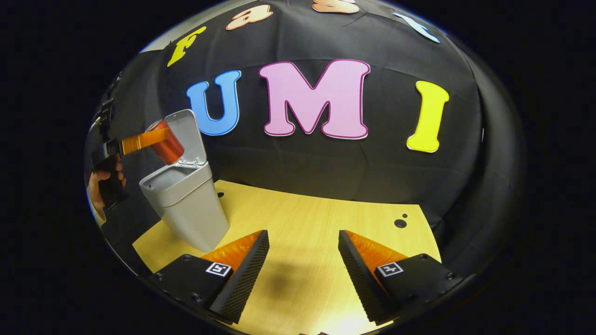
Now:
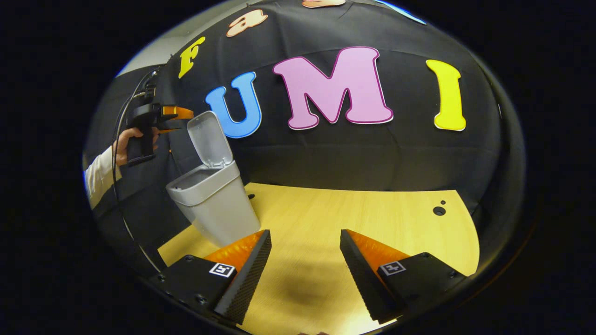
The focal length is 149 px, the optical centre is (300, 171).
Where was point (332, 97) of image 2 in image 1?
[311, 108]
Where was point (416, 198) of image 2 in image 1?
[379, 210]
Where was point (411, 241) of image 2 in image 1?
hidden
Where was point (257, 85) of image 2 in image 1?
[240, 85]
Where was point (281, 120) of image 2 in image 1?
[258, 123]
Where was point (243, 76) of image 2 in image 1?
[228, 74]
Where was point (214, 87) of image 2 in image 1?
[197, 80]
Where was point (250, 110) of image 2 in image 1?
[229, 110]
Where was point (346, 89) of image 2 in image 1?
[327, 102]
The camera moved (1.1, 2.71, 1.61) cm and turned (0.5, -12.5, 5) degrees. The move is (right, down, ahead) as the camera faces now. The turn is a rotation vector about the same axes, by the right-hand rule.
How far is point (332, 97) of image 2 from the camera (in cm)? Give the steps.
In image 1: (311, 108)
Lens distortion: too large to triangulate
Depth ~ 36.3 cm
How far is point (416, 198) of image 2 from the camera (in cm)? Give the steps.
In image 1: (379, 210)
Lens distortion: too large to triangulate
Depth ~ 40.9 cm
